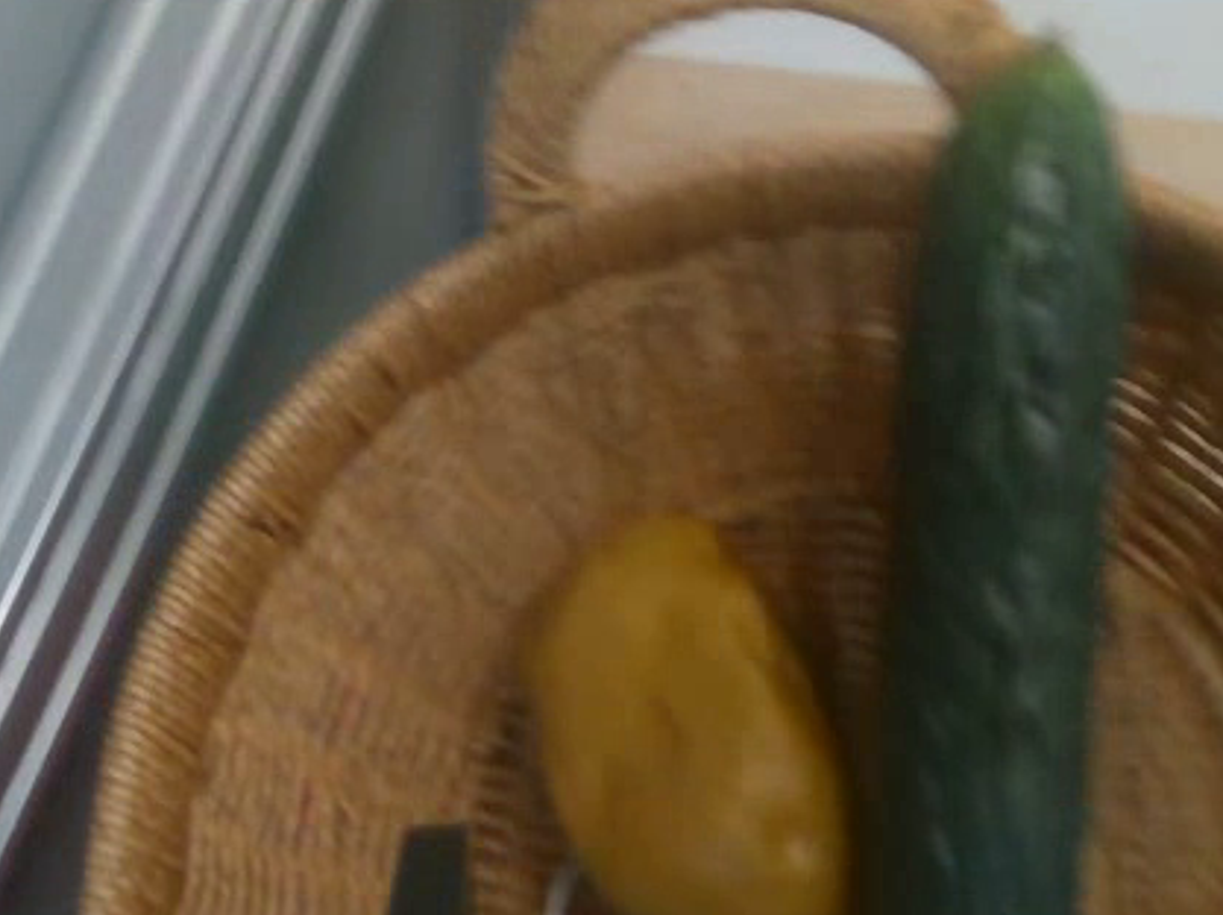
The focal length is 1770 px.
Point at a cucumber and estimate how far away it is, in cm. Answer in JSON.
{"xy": [1010, 596], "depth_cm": 30.3}
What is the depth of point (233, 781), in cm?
36.4
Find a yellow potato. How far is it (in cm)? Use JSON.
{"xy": [684, 743], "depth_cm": 33.5}
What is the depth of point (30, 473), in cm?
55.4
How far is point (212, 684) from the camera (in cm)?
35.8
